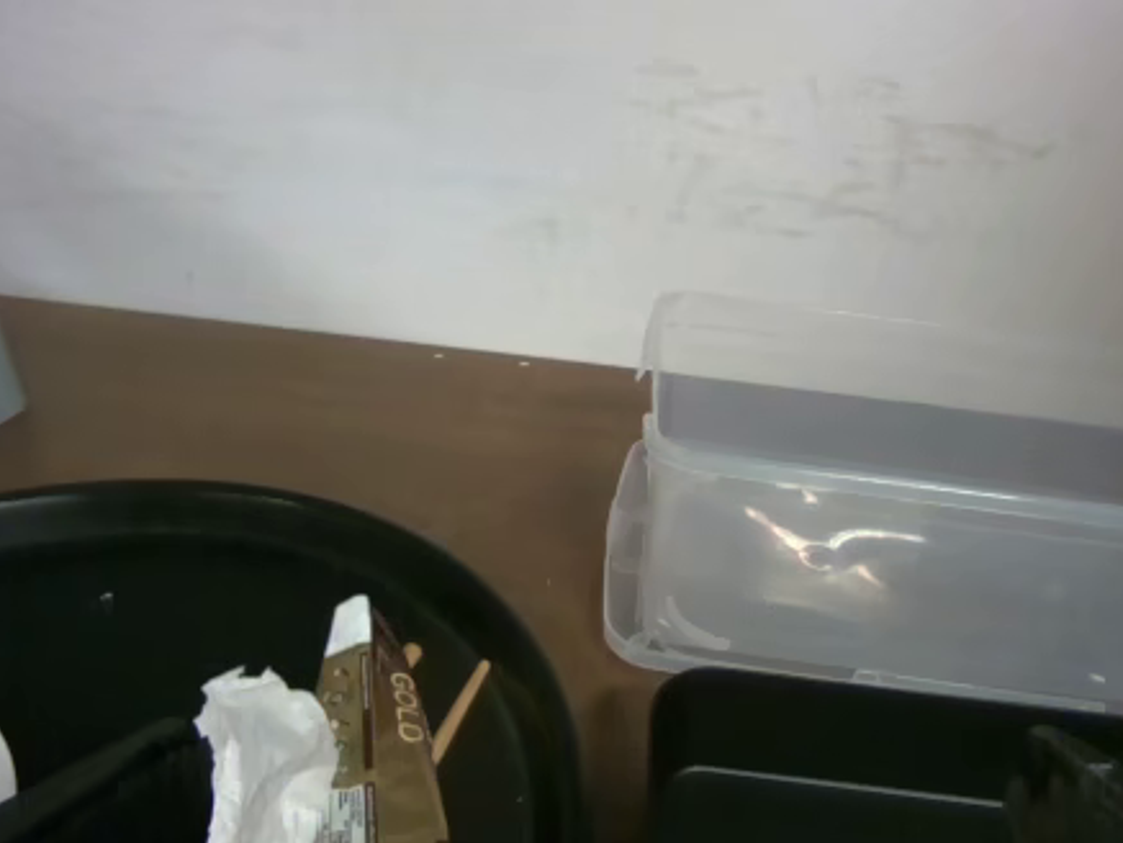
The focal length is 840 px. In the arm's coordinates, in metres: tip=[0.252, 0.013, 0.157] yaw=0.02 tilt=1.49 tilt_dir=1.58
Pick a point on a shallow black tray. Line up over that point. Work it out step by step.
Shallow black tray: at (73, 600)
Spot straight below the gripper: below the picture
Gap right in the picture ~ -0.212 m
Gap up in the picture ~ 0.211 m
Picture right, in the arm's axes = (cos(yaw), sin(yaw)) = (cos(0.02), sin(0.02)) = (1.000, 0.020)
Picture up, in the arm's axes = (-sin(yaw), cos(yaw)) = (-0.020, 1.000)
Move = gap right * picture right + gap up * picture up = -0.212 * (1.000, 0.020) + 0.211 * (-0.020, 1.000) = (-0.216, 0.207) m
Target = tip + move = (0.252, 0.013) + (-0.216, 0.207) = (0.036, 0.220) m
Distance to move = sqrt((-0.216)**2 + 0.207**2) = 0.299 m
Lined up before moving (within 0.02 m)? 0.299 >= 0.02, so no
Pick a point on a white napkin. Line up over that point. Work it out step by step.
White napkin: at (260, 720)
Spot straight below the gripper: below the picture
Gap right in the picture ~ -0.082 m
Gap up in the picture ~ 0.093 m
Picture right, in the arm's axes = (cos(yaw), sin(yaw)) = (cos(0.02), sin(0.02)) = (1.000, 0.020)
Picture up, in the arm's axes = (-sin(yaw), cos(yaw)) = (-0.020, 1.000)
Move = gap right * picture right + gap up * picture up = -0.082 * (1.000, 0.020) + 0.093 * (-0.020, 1.000) = (-0.084, 0.091) m
Target = tip + move = (0.252, 0.013) + (-0.084, 0.091) = (0.168, 0.104) m
Distance to move = sqrt((-0.084)**2 + 0.091**2) = 0.124 m
Lined up before moving (within 0.02 m)? 0.124 >= 0.02, so no
